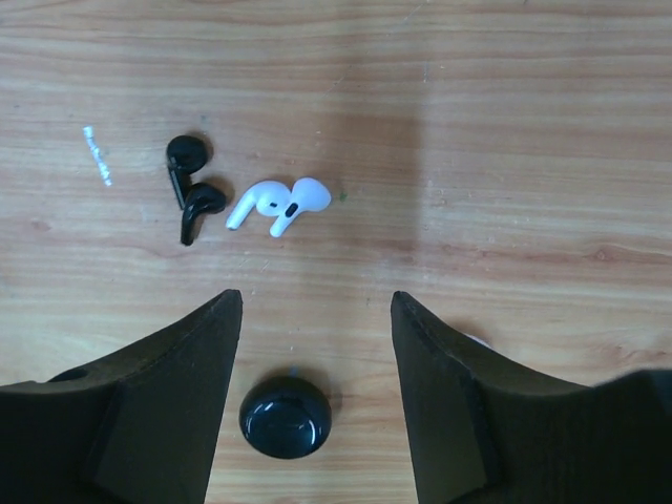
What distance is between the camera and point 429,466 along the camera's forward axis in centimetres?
9.8

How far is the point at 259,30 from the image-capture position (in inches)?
6.13

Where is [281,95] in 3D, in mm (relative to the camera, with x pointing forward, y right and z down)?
(165, -21, -62)

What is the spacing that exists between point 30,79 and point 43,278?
94mm

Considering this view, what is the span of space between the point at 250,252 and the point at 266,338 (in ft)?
0.160

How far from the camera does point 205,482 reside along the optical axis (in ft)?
0.367

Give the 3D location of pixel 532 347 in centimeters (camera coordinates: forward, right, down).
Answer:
(21.0, 10.3, 5.0)

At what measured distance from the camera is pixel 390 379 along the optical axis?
0.220 meters

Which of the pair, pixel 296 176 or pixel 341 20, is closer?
pixel 341 20

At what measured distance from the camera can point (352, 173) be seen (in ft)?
0.579

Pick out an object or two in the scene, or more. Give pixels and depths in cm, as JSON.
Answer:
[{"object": "closed black case", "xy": [286, 418], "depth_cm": 20.7}]

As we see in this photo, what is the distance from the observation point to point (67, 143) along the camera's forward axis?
0.572ft

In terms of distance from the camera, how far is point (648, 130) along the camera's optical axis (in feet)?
0.546

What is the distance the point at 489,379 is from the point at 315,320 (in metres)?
0.138

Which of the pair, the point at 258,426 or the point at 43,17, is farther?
the point at 258,426

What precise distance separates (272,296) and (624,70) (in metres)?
0.176

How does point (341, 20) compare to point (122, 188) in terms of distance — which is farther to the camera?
point (122, 188)

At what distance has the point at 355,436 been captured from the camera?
0.237 m
